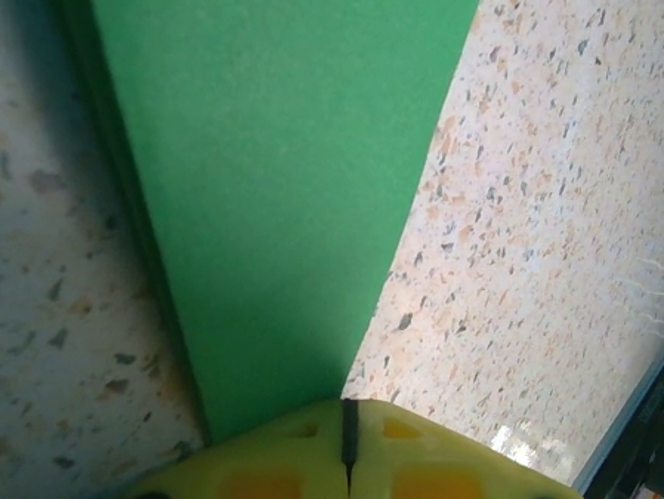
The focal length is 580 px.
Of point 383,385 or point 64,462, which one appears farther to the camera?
point 383,385

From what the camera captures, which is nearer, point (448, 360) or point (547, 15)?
point (547, 15)

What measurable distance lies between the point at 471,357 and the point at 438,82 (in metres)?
0.074

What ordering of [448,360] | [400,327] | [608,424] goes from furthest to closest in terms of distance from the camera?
[608,424] > [448,360] > [400,327]

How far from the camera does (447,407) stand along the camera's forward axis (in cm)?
13.3

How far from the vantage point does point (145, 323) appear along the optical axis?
61mm

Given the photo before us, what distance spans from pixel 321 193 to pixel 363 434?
33 mm

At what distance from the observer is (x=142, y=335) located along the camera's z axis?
0.062m

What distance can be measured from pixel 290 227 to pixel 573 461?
261 millimetres

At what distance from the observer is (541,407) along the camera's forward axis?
198 mm

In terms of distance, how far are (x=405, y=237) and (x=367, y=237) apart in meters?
0.014

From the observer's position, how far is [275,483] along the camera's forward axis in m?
0.070

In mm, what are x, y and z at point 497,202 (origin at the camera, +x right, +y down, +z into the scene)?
(33, -10, 115)

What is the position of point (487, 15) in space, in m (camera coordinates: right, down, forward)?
(0.025, -0.037, 0.089)

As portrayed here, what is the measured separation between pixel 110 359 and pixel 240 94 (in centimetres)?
3.0

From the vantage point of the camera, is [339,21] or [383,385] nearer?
[339,21]

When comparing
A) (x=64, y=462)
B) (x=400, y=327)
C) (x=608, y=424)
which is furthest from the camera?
(x=608, y=424)

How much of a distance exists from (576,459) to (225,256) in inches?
10.77

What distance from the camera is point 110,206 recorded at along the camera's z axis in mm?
54

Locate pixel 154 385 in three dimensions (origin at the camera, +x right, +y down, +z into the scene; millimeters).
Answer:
(-20, 15, 65)

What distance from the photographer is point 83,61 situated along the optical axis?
46mm

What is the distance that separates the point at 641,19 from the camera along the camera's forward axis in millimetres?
142

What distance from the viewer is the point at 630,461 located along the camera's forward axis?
1.231ft
